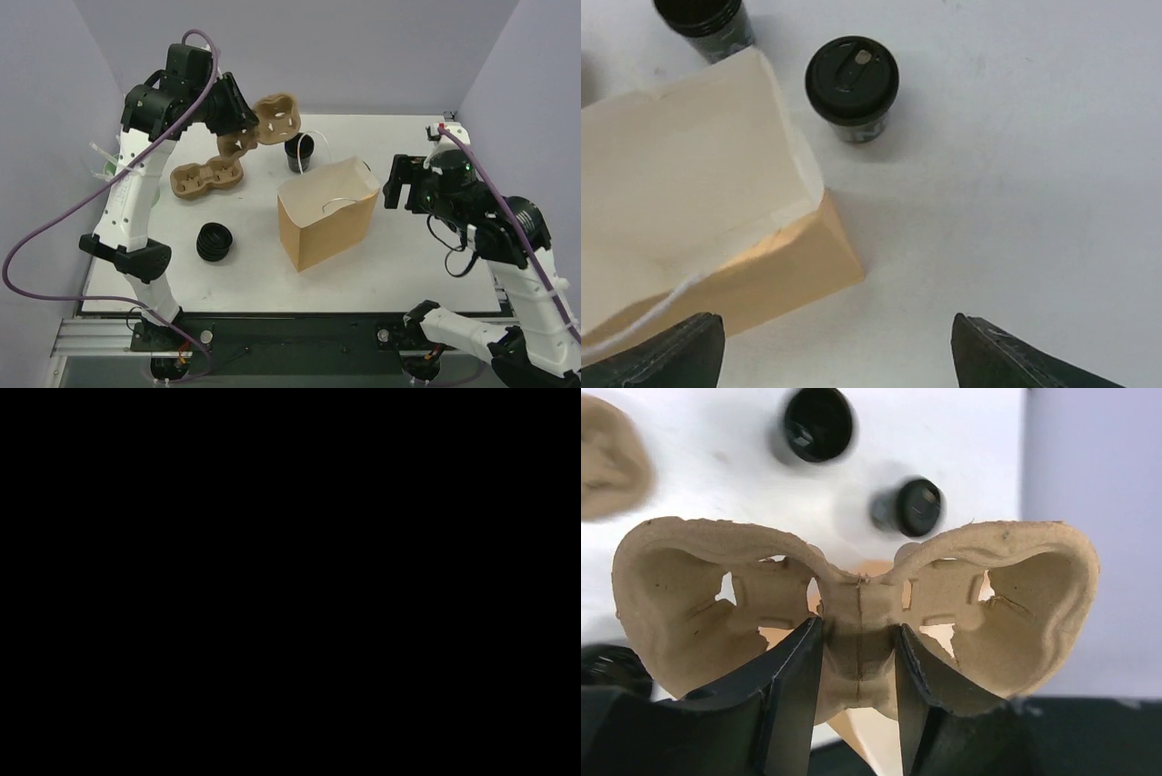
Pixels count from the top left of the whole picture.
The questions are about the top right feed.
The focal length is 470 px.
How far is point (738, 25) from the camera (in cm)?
48.8
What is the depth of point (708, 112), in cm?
29.6
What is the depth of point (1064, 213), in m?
0.482
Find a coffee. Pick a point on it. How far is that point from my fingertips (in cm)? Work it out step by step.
Where the fingertips would meet: at (828, 293), depth: about 14.9 cm
Coffee: at (852, 81), depth: about 42.8 cm
Ahead = object depth - fingertip depth = 42.8 - 14.9 = 27.9 cm
Right of the fingertips: about 1.7 cm
Down from the fingertips: about -15.8 cm
Distance = sqrt(ahead^2 + right^2 + down^2) = sqrt(27.9^2 + 1.7^2 + (-15.8)^2) = 32.1 cm
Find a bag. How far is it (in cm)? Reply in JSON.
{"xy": [638, 189], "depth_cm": 34.6}
